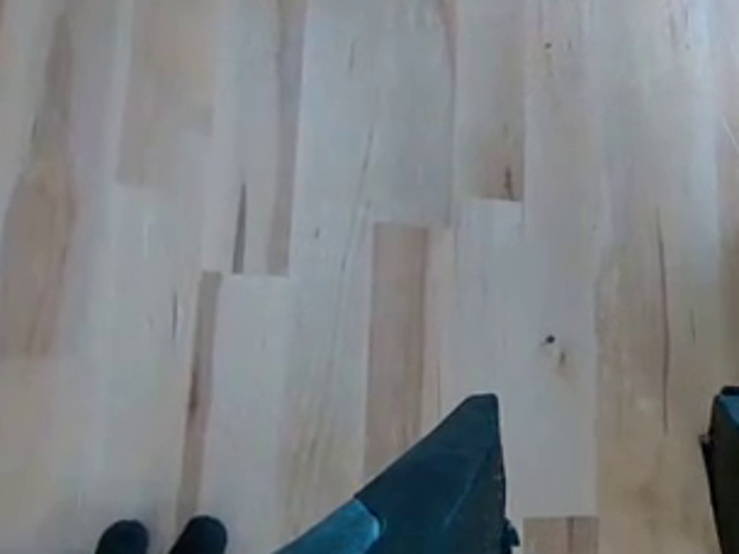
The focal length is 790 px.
(1) what's the real distance the surface at (x=171, y=351) to the surface at (x=681, y=266)
Solution: About 0.296 metres
(2) Estimate how far from the lens the surface at (x=611, y=210) is.
Solution: About 0.466 metres
(3) How distant is the surface at (x=49, y=52) from the surface at (x=348, y=438)?
Solution: About 0.250 metres
(4) Quick check: how far is the surface at (x=611, y=210) from the surface at (x=110, y=151)?
Solution: About 0.278 metres
